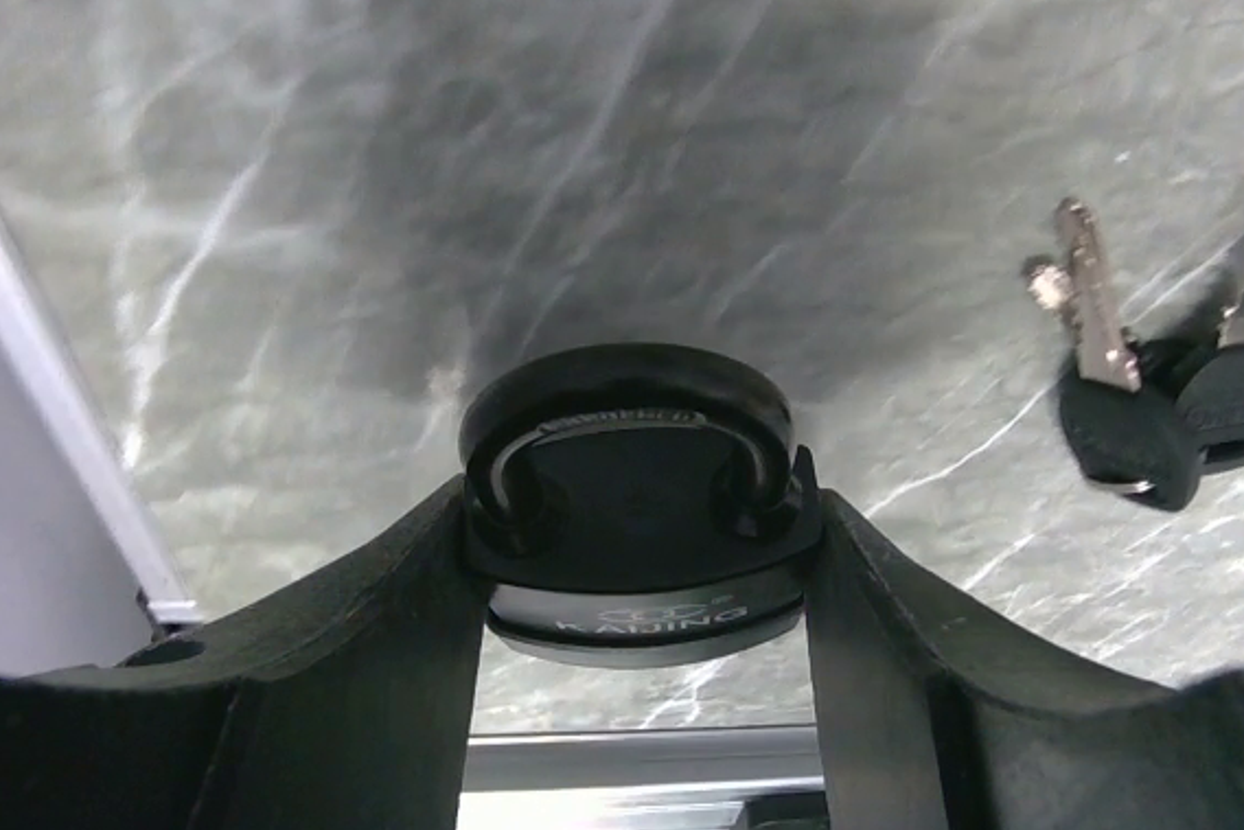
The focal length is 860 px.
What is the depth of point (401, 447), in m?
0.165
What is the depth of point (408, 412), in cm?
15.8
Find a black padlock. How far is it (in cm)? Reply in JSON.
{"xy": [642, 500], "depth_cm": 11.8}
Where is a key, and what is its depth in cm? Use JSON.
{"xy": [1135, 450], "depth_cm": 15.7}
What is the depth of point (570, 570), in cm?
11.4
